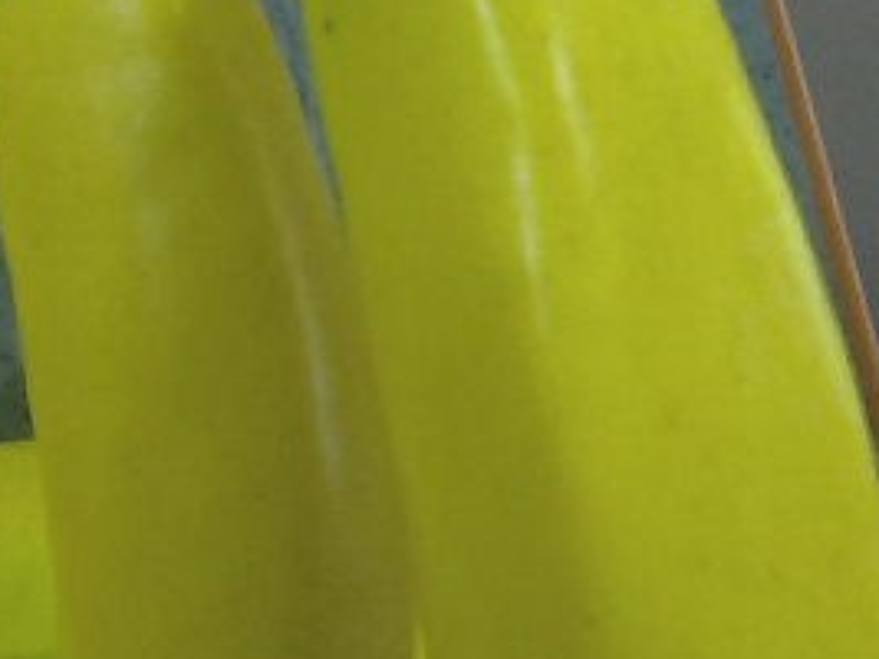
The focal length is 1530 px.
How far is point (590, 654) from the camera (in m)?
0.11
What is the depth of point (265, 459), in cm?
14.1
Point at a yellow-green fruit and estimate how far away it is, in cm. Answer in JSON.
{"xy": [663, 594], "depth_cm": 11.2}
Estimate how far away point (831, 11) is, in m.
0.31
